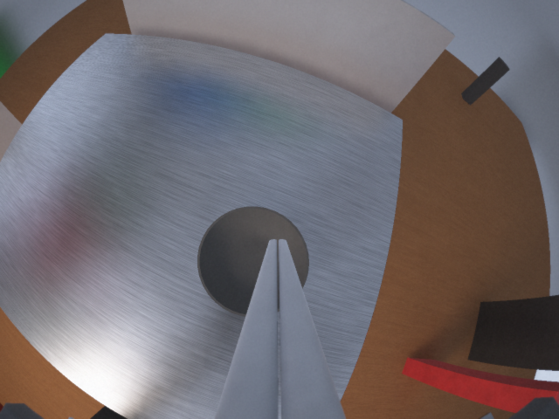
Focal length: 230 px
- the bowl at <244, 254> to the spot at pixel <67, 332> straight line (millimetres): 325
- range the spot at pixel <244, 107> to the spot at pixel <156, 168> (millimetres): 185
- estimated depth of the spot at pixel <244, 107> (millimetres): 379
- foreground pick, the spot at pixel <369, 192> vs the bowl at <244, 254>: bowl at <244, 254>
- nearest pick (the spot at pixel <490, 354>, the spot at pixel <81, 240>): spot at pixel <81, 240>
